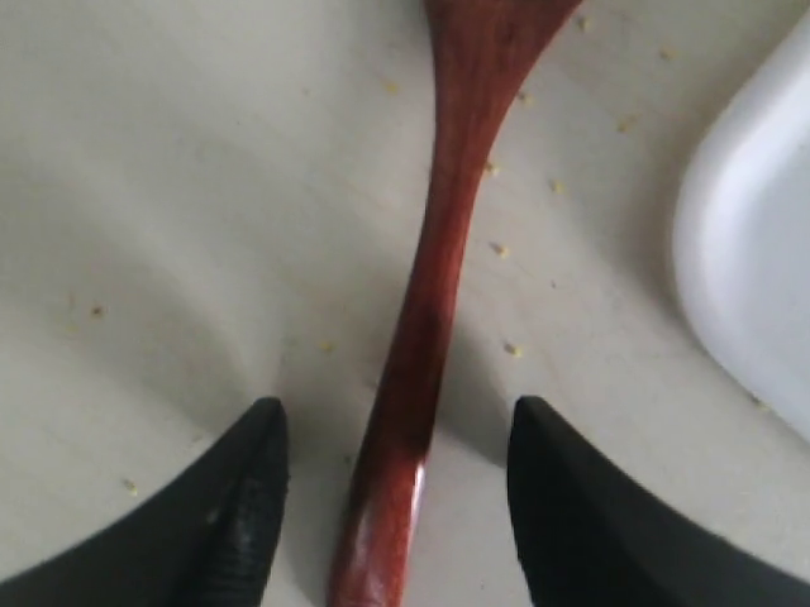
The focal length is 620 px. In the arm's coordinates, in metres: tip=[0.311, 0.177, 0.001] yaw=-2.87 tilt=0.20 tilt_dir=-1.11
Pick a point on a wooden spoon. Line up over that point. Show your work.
Wooden spoon: pixel (487, 41)
Where the gripper would land: (399, 442)
Offset right in the picture ≈ 0.014 m
Offset up in the picture ≈ 0.075 m
Picture right, in the arm's axes = (cos(yaw), sin(yaw)) = (cos(-2.87), sin(-2.87)) = (-0.963, -0.268)
Picture up, in the arm's axes = (-sin(yaw), cos(yaw)) = (0.268, -0.963)
Move = offset right × picture right + offset up × picture up = 0.014 × (-0.963, -0.268) + 0.075 × (0.268, -0.963) = (0.007, -0.076) m
New position = tip + move = (0.311, 0.177) + (0.007, -0.076) = (0.318, 0.101) m
Distance to move = √(0.007² + (-0.076)²) = 0.076 m
Already lined up (within 0.02 m)? 0.076 ≥ 0.02, so no
